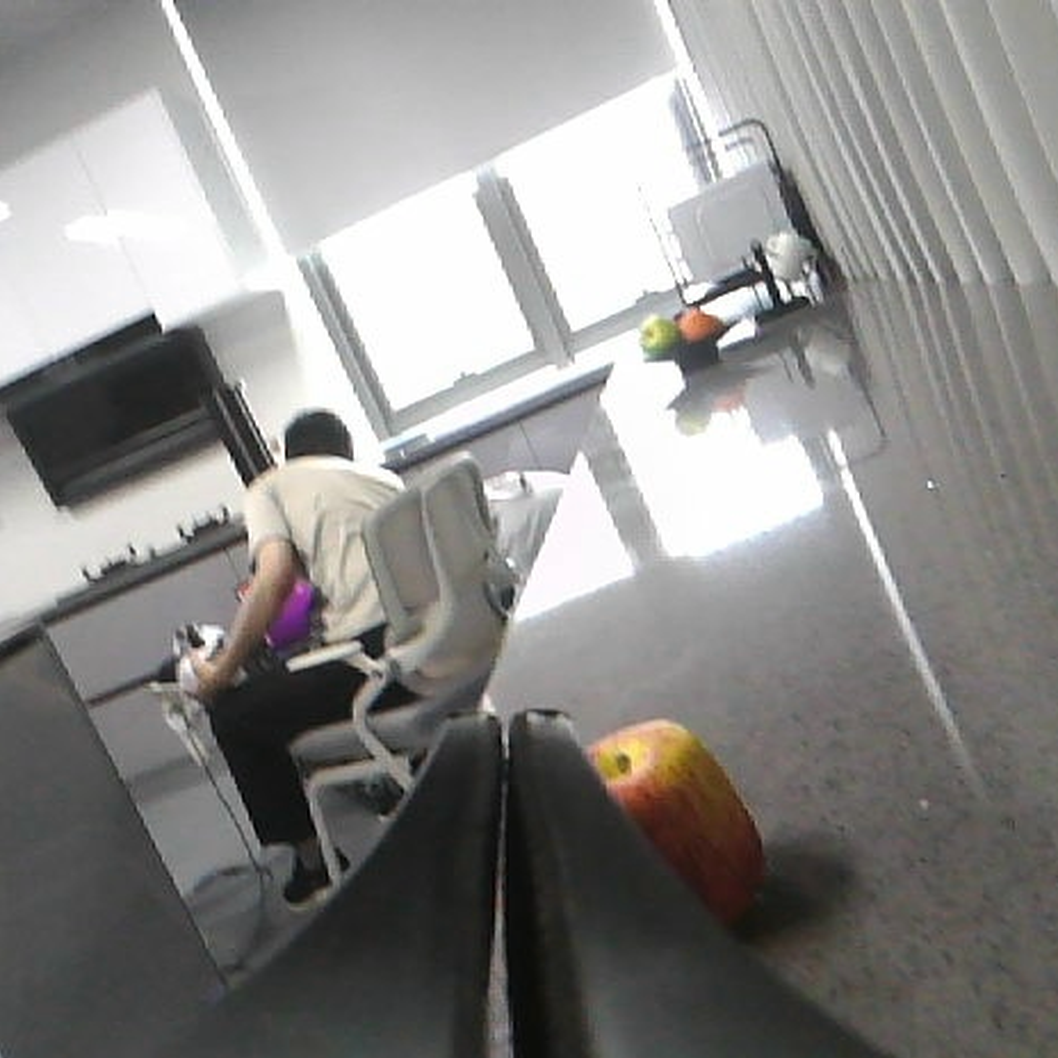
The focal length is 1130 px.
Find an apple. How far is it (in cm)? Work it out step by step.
Pixel: (657, 769)
Opposite edges: (623, 727), (756, 890)
Size in pixels = √((756 - 623)² + (890 - 727)²) = 210 px
True size ≈ 7.0 cm
Distance = focal length × true size / size in pixels = 1130 × 7.0 / 210 = 37.7 cm
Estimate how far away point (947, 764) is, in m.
0.42
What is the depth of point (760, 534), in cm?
86.1
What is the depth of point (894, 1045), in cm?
29.9
